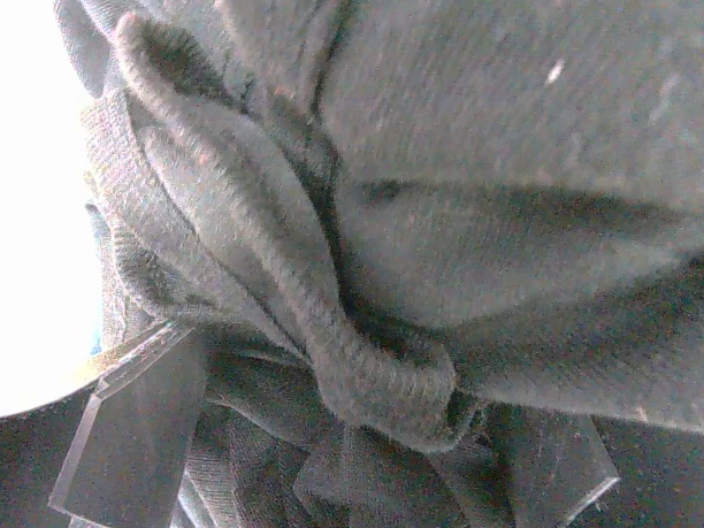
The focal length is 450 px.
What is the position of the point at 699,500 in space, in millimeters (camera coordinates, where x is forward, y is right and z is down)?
(58, 45, 31)

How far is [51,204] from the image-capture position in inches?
10.47

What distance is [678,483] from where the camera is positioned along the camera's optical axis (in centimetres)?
6.0

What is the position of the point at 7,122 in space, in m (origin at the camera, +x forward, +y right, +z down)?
(0.254, -0.196, -0.080)

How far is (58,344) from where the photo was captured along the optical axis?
30.3 cm

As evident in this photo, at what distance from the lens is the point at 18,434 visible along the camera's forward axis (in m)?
0.06

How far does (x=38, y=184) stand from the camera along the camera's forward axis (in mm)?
263

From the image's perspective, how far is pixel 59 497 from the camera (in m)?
0.07

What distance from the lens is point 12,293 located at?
29.2 centimetres

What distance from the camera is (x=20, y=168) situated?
26.2 cm

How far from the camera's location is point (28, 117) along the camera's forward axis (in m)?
0.25
